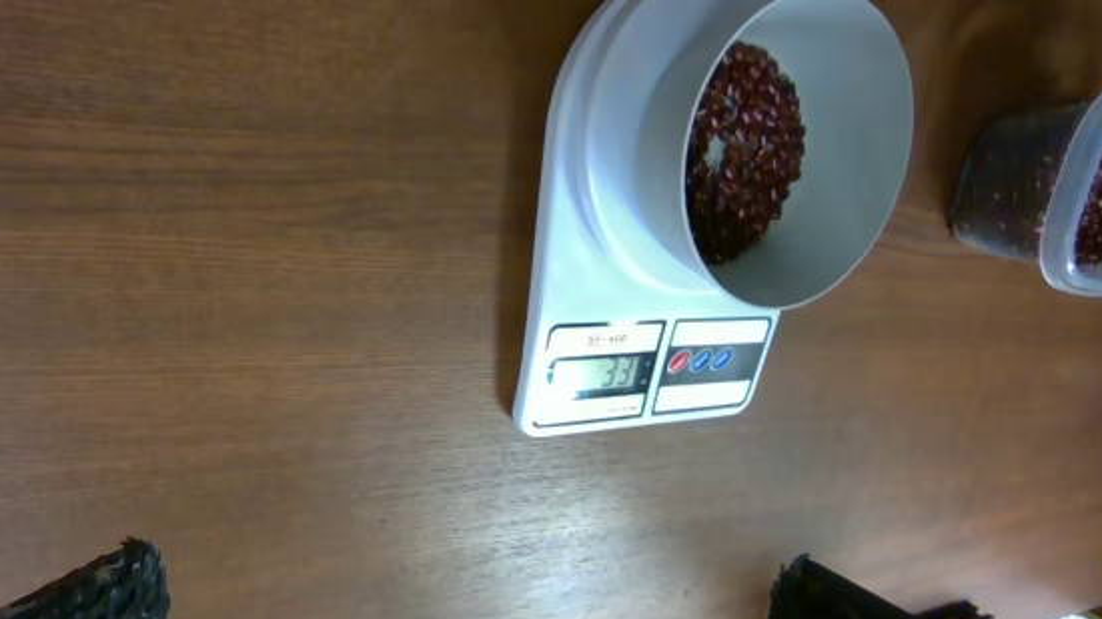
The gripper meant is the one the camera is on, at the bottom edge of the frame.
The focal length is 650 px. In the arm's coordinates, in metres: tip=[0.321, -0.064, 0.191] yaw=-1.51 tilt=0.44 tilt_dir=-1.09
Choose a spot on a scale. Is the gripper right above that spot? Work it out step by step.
Scale: at (646, 341)
Where the gripper would land: (289, 314)
Error right in the picture ≈ 0.171 m
Error up in the picture ≈ -0.022 m
Picture right, in the arm's axes = (cos(yaw), sin(yaw)) = (cos(-1.51), sin(-1.51)) = (0.061, -0.998)
Picture up, in the arm's axes = (-sin(yaw), cos(yaw)) = (0.998, 0.061)
Move = error right × picture right + error up × picture up = 0.171 × (0.061, -0.998) + (-0.022) × (0.998, 0.061) = (-0.012, -0.172) m
Goal = tip + move = (0.321, -0.064) + (-0.012, -0.172) = (0.309, -0.236) m
Length of the move = √((-0.012)² + (-0.172)²) = 0.172 m
Lined up (within 0.02 m)? 0.172 ≥ 0.02, so no
